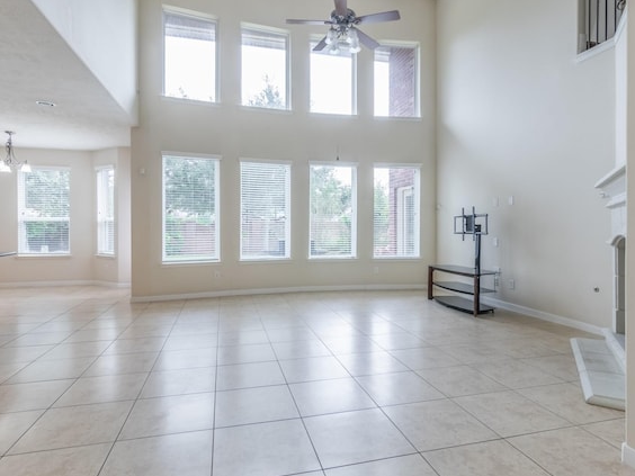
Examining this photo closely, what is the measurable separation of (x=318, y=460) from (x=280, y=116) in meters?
6.12

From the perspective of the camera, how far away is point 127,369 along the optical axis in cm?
337

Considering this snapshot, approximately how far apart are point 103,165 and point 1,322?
3957 mm

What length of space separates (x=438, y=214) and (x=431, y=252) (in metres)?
0.79

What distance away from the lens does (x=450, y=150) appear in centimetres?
708

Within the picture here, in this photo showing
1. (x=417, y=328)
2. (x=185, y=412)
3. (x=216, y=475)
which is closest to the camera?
(x=216, y=475)

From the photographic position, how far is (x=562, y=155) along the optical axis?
15.6ft

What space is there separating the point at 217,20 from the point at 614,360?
7441 millimetres

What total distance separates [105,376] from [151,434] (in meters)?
1.22

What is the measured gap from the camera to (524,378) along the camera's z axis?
3.09 meters

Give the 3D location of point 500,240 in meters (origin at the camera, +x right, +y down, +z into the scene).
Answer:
(2.88, 0.03, 5.78)

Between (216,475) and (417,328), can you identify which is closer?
(216,475)

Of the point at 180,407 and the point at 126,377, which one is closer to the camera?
the point at 180,407

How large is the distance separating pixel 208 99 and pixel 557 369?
6434mm

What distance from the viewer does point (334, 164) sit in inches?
287

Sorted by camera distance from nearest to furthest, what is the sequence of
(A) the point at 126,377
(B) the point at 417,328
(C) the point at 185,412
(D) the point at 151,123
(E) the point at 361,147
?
(C) the point at 185,412
(A) the point at 126,377
(B) the point at 417,328
(D) the point at 151,123
(E) the point at 361,147

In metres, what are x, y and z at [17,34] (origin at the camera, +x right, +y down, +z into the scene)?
(-2.48, -1.69, 3.12)

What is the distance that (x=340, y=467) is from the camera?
6.41ft

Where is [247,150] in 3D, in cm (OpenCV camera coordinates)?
(-128, -161, 683)

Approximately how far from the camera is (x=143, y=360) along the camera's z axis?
3591 millimetres

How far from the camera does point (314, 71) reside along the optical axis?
7.23m

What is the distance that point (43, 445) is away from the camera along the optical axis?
2199 millimetres

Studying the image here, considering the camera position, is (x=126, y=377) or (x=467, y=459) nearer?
(x=467, y=459)
